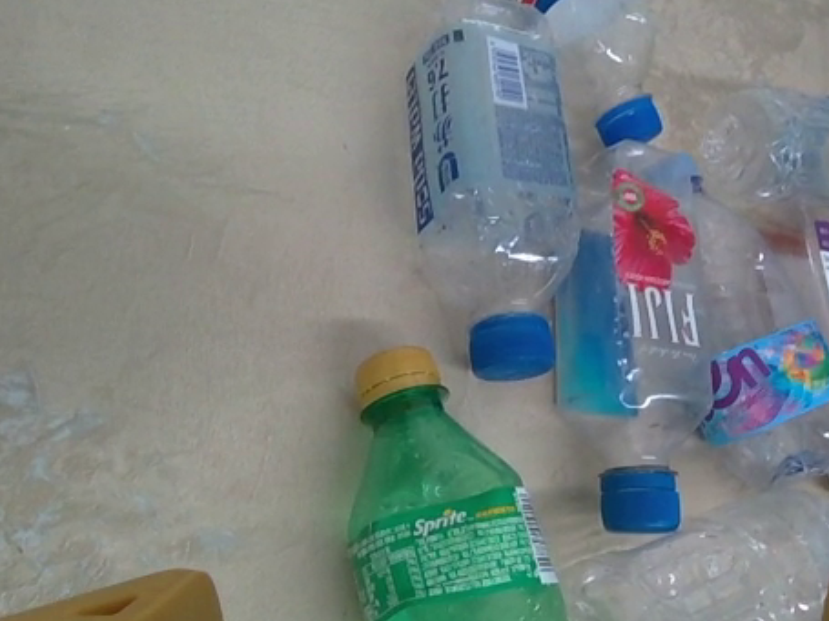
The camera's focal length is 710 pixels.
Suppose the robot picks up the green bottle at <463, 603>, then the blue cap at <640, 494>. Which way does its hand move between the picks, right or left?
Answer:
right
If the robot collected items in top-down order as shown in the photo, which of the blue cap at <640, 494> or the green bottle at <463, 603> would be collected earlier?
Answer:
the blue cap
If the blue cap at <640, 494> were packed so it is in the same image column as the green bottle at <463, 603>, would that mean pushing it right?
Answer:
no
